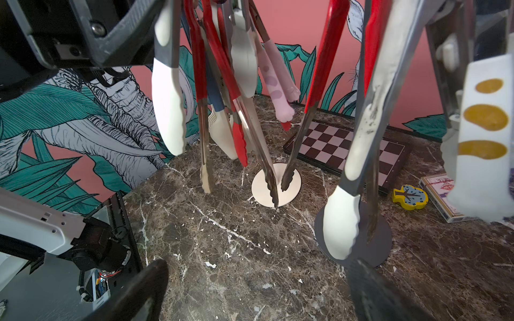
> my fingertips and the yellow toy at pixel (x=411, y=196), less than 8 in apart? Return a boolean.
False
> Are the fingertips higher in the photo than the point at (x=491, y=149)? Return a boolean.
False
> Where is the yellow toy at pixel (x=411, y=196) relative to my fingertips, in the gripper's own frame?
12.5 in right; 5.1 in down; 9.5 in forward
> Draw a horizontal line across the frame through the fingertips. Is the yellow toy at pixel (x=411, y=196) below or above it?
Above
